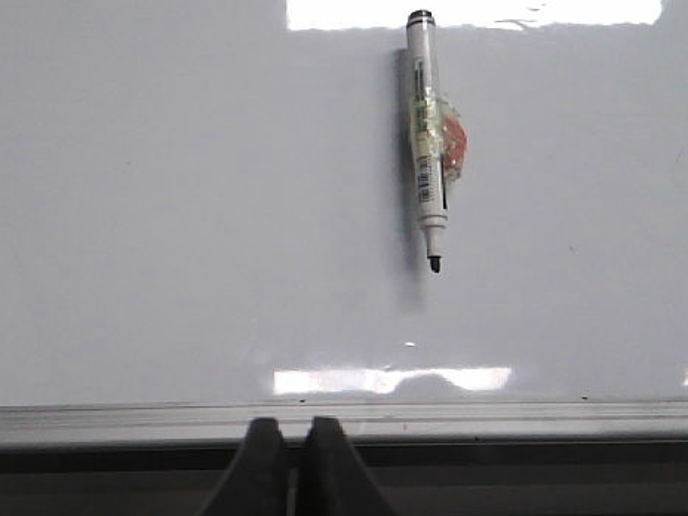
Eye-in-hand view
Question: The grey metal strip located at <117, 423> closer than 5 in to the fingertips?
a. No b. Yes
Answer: a.

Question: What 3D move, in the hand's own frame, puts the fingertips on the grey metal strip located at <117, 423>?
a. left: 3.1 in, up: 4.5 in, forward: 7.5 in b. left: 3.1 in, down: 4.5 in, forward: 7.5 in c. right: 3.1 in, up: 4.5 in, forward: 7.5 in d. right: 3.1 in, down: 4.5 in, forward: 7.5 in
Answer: b.

